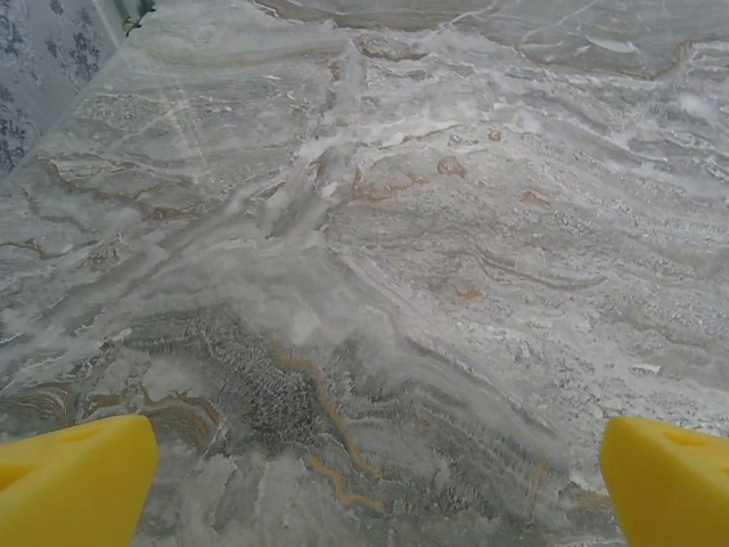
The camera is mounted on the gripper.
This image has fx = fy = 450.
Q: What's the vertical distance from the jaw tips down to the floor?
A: roughly 2.1 inches
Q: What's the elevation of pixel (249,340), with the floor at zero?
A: roughly 0.0 inches
